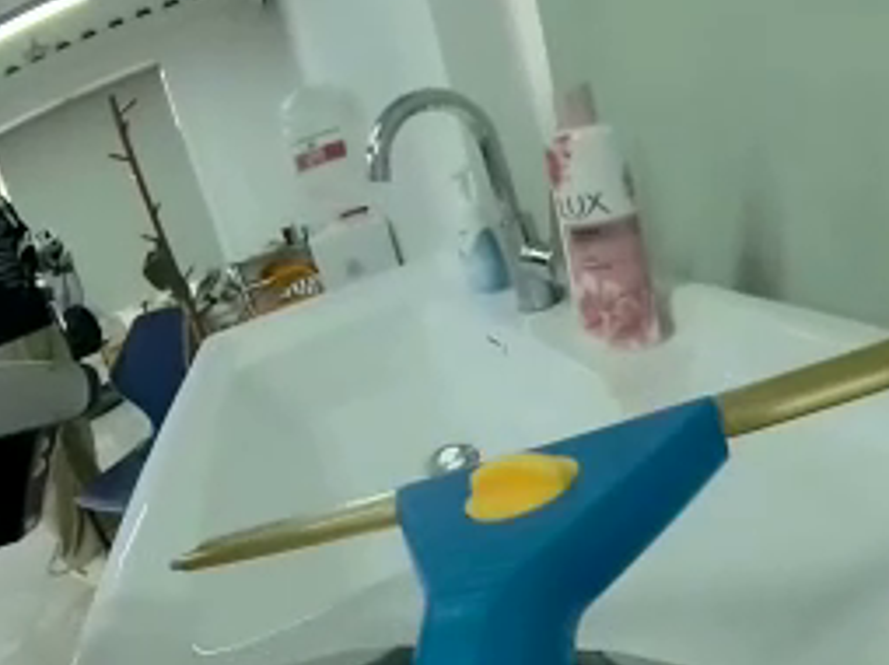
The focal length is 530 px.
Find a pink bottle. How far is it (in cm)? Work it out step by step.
Pixel: (610, 285)
Edge pixels: (567, 92), (627, 347)
Apparent span = √((627 − 567)² + (347 − 92)²) = 262 px
Physical span ≈ 20.6 cm
Depth = focal length × physical span ÷ apparent span = 530 × 20.6 ÷ 262 = 41.7 cm
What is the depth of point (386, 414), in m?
0.773
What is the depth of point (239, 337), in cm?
89.3
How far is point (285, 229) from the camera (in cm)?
404.5
